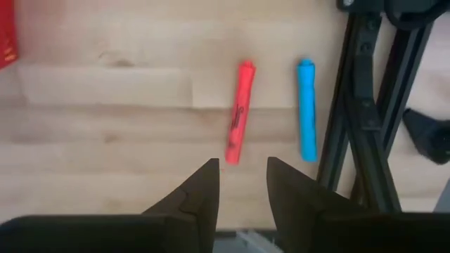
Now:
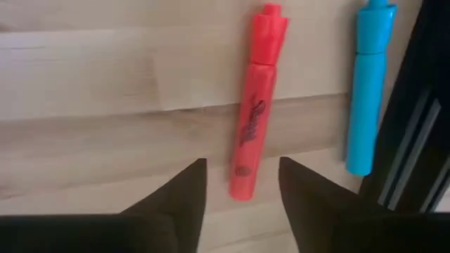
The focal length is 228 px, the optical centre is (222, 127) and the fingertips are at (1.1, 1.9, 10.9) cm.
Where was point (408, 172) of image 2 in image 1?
[342, 161]
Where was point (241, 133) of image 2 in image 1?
[232, 123]
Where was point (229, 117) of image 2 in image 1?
[226, 114]
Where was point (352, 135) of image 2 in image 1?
[301, 135]
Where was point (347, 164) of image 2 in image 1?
[302, 155]
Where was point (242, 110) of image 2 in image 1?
[232, 111]
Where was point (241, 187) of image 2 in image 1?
[231, 155]
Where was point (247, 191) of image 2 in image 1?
[234, 158]
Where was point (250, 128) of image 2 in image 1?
[236, 121]
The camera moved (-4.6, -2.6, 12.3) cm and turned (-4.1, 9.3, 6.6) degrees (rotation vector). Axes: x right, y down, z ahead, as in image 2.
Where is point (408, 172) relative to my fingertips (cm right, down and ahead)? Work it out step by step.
Same point in image 1: (342, 161)
Lens distortion: small
With the camera's turn undone = (342, 161) rotated by (4.1, -9.3, -6.6) degrees = (300, 132)
Disparity in x = 300 - 408 = -108 px
Pixels from centre = 300 - 222 = 78 px
Depth = (focal length × move right - pixels from centre × move ahead) / disparity = (228 × (-4.6) - 78 × 12.3) / (-108) = (-1048.8 - 959.4) / (-108) = -2008.2 / (-108) = 18.6 cm
Right of the camera ≈ 15.4 cm
Down from the camera ≈ 3.7 cm
Offset = (right, down, depth) - fingertips = (15.4, 3.7, 18.6) - (1.1, 1.9, 10.9) = (14.3, 1.8, 7.7) cm
Between the fingers? no
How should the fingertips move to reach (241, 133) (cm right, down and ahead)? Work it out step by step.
Same point in image 1: (232, 123)
Lens distortion: small
With the camera's turn undone = (232, 123) rotated by (4.1, -9.3, -6.6) degrees = (193, 108)
Disparity in x = 193 - 241 = -48 px
Pixels from centre = 193 - 222 = -29 px
Depth = (focal length × move right - pixels from centre × move ahead) / disparity = (228 × (-4.6) - (-29) × 12.3) / (-48) = (-1048.8 - (-356.7)) / (-48) = -692.1 / (-48) = 14.4 cm
Right of the camera = (x - centre x) × depth / focal length = (241 - 222) × 14.4 / 228 = 1.2 cm
Down from the camera = (y - centre y) × depth / focal length = (133 - 127) × 14.4 / 228 = 0.4 cm
Offset = (right, down, depth) - fingertips = (1.2, 0.4, 14.4) - (1.1, 1.9, 10.9) = (0.1, -1.5, 3.5) cm
Between the fingers? no
